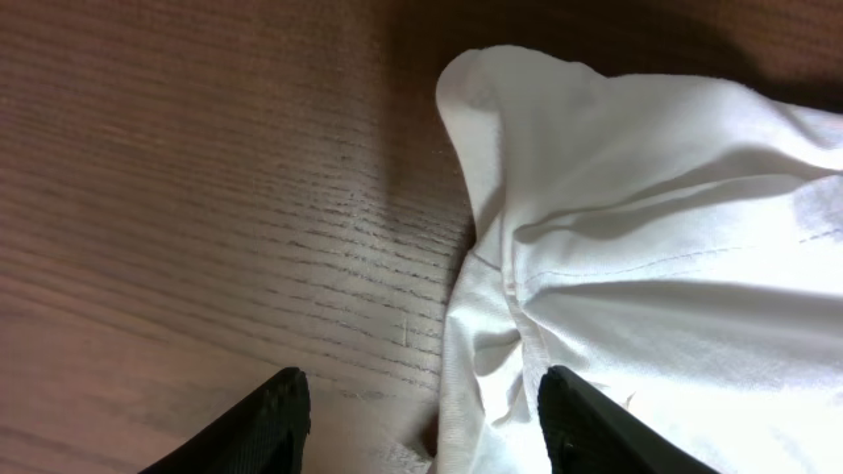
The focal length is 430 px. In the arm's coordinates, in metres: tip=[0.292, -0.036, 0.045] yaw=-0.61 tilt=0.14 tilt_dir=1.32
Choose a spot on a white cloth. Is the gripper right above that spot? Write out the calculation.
White cloth: at (651, 277)
Spot straight below the gripper: (431, 282)
Offset right in the image ≈ 0.069 m
Offset up in the image ≈ 0.009 m
Image right, in the arm's axes = (cos(yaw), sin(yaw)) = (cos(-0.61), sin(-0.61)) = (0.820, -0.573)
Image up, in the arm's axes = (-sin(yaw), cos(yaw)) = (0.573, 0.820)
Move = offset right × image right + offset up × image up = 0.069 × (0.820, -0.573) + 0.009 × (0.573, 0.820) = (0.062, -0.032) m
Target = tip + move = (0.292, -0.036) + (0.062, -0.032) = (0.354, -0.068) m
Length of the move = √(0.062² + (-0.032)²) = 0.070 m
Lined up (within 0.02 m)? 0.070 ≥ 0.02, so no
